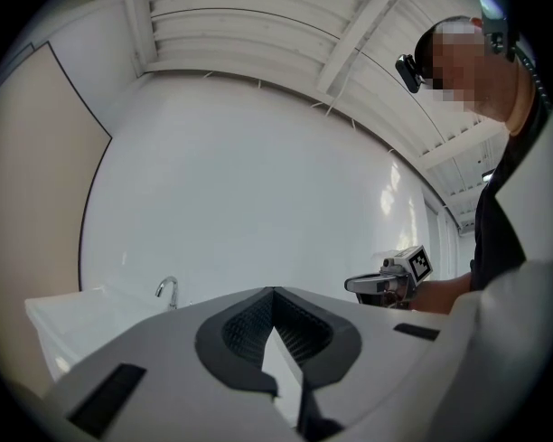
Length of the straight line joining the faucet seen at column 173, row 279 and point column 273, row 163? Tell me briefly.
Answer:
About 35.9 inches apart.
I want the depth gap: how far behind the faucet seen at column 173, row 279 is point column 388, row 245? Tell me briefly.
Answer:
Roughly 19.6 inches farther from the camera.
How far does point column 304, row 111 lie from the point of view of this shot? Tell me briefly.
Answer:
The depth is 44.7 inches.
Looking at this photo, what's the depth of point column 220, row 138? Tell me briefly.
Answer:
Somewhere near 31.8 inches.
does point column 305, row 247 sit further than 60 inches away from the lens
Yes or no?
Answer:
no
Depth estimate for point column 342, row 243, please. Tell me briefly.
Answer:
About 35.4 inches from the camera.
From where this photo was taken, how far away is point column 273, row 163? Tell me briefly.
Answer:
Somewhere near 34.7 inches.
